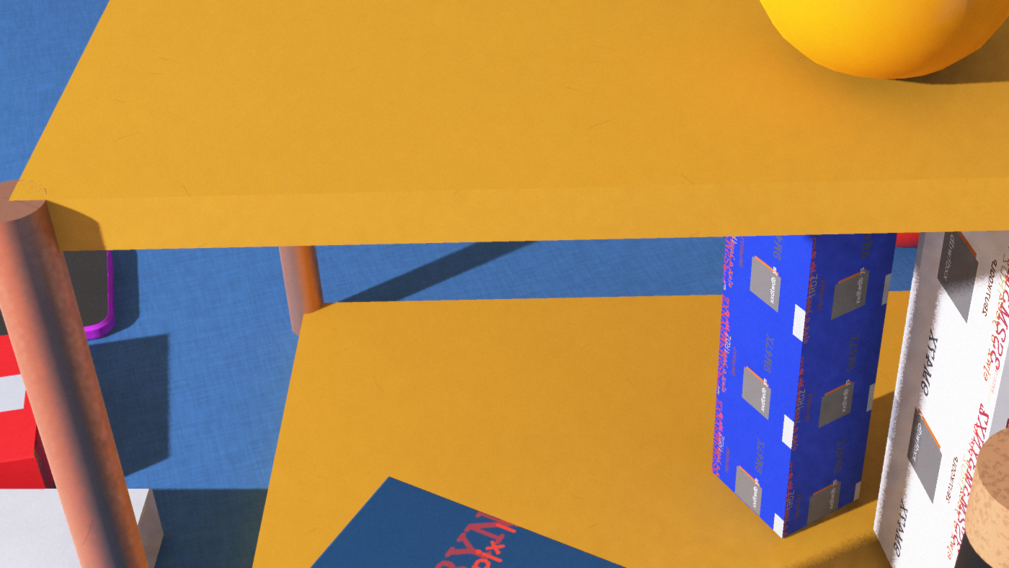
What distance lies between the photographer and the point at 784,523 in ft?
1.880

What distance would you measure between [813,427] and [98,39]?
0.295 metres

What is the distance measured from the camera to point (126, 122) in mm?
357

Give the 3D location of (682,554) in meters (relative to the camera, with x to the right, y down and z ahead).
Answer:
(0.069, 0.104, 0.574)

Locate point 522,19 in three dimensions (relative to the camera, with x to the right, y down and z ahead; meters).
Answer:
(0.005, -0.069, 0.391)

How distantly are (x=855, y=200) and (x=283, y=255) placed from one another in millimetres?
400

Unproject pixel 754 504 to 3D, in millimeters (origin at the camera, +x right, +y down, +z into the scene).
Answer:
(98, 87, 587)

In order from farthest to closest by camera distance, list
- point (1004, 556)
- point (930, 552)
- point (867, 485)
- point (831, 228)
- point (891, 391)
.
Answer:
point (891, 391), point (867, 485), point (930, 552), point (831, 228), point (1004, 556)

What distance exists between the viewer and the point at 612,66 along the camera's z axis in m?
0.369

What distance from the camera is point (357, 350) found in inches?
26.78

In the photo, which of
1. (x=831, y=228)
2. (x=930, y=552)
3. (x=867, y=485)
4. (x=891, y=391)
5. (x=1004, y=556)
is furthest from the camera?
(x=891, y=391)

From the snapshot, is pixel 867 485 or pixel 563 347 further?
pixel 563 347

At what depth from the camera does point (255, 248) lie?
772 millimetres

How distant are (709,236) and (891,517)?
0.263 m

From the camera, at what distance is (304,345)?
685 millimetres

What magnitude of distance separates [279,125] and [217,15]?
0.063 m

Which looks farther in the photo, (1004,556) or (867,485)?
(867,485)

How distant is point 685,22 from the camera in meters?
0.385

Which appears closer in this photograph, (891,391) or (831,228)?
(831,228)

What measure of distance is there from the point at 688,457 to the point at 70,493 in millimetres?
304

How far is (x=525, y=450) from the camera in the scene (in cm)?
62.4

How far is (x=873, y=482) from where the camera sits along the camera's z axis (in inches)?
23.65

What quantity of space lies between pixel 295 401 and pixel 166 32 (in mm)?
286
